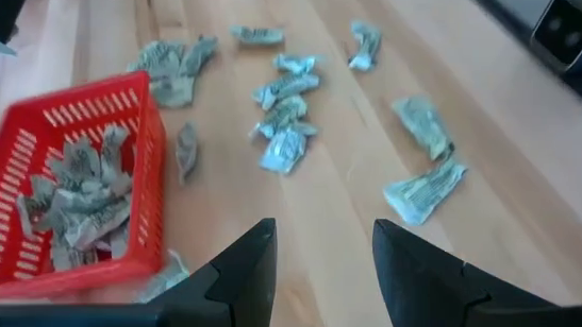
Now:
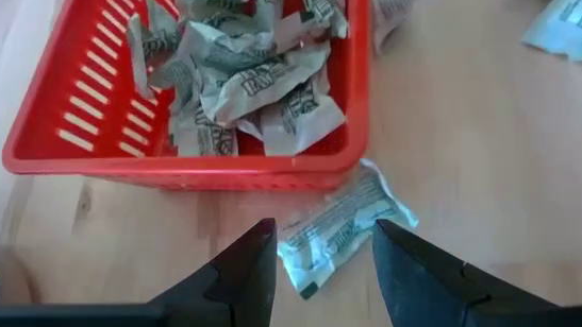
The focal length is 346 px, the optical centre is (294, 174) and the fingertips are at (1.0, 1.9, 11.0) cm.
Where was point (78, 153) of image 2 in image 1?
out of view
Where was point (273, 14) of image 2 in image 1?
[114, 173]
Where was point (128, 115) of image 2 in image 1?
[20, 253]
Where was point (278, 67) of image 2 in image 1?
[117, 206]
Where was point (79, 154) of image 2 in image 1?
out of view
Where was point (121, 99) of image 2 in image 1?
[14, 244]
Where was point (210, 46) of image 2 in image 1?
[71, 201]
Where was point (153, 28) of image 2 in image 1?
[35, 194]
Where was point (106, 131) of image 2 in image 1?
[4, 267]
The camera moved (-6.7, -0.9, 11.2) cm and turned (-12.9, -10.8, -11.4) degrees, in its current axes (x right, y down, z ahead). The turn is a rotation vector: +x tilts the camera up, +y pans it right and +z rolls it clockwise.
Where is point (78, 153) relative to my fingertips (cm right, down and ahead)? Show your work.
Same point in image 1: out of view, so can't triangulate
Depth by eye ≈ 12.4 cm
Right of the camera = (x − centre x) × depth / focal length = (78 − 294) × 12.4 / 346 = -7.7 cm
Down from the camera = (y − centre y) × depth / focal length = (153 − 174) × 12.4 / 346 = -0.8 cm
Offset = (right, down, depth) − fingertips = (-7.7, -0.8, 12.4) − (1.0, 1.9, 11.0) = (-8.7, -2.7, 1.4) cm
Between the fingers? no
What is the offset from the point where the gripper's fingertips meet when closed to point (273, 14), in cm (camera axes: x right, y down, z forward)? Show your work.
Same point in image 1: (114, 173)
Lens distortion: small
Without the rotation = (114, 173) rotated by (12.9, 10.8, 11.4) degrees = (196, 69)
Disparity in x = 196 − 273 = -77 px
Pixels from centre = 196 − 294 = -98 px
Depth = (focal length × move right − pixels from centre × move ahead) / disparity = (346 × (-6.7) − (-98) × 11.2) / (-77) = (-2318.2 − (-1097.6)) / (-77) = -1220.6 / (-77) = 15.9 cm
Right of the camera = (x − centre x) × depth / focal length = (273 − 294) × 15.9 / 346 = -1.0 cm
Down from the camera = (y − centre y) × depth / focal length = (14 − 174) × 15.9 / 346 = -7.4 cm
Offset = (right, down, depth) − fingertips = (-1.0, -7.4, 15.9) − (1.0, 1.9, 11.0) = (-2.0, -9.3, 4.9) cm
Between the fingers? no
